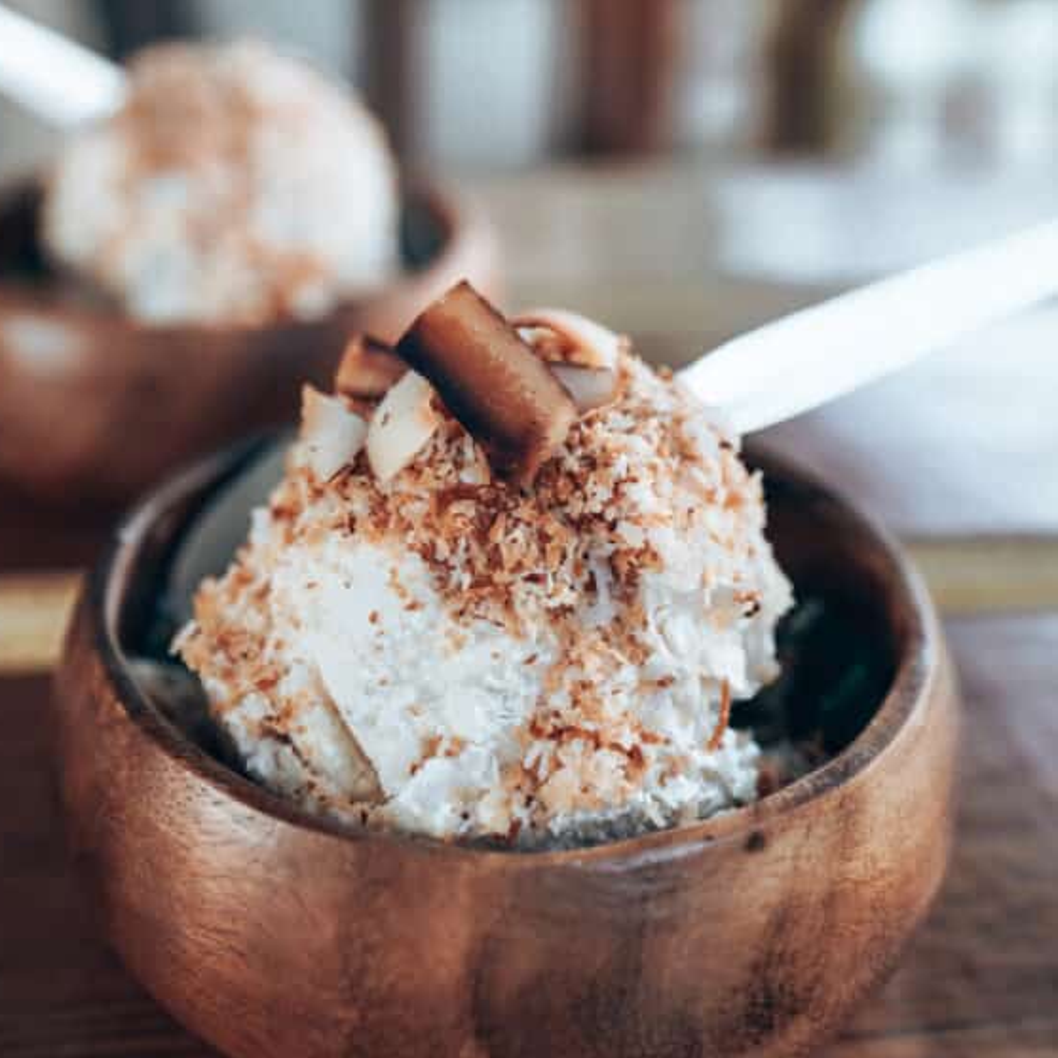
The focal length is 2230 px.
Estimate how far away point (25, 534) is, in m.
0.476
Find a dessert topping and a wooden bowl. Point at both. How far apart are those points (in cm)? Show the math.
Dessert topping: at (491, 380), depth ≈ 31.5 cm
Wooden bowl: at (508, 927), depth ≈ 27.7 cm
Offset in the image plane ≈ 6.7 cm
Depth offset = 31.5 - 27.7 = 3.8 cm
Straight-line distance = sqrt(offset in the image plane^2 + depth offset^2) = sqrt(6.7^2 + 3.8^2) = 7.7 cm
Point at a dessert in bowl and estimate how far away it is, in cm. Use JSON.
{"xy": [508, 741], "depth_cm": 30.8}
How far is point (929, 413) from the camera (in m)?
0.548
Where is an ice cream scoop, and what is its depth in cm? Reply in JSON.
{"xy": [498, 595], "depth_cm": 31.2}
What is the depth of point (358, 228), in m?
0.501
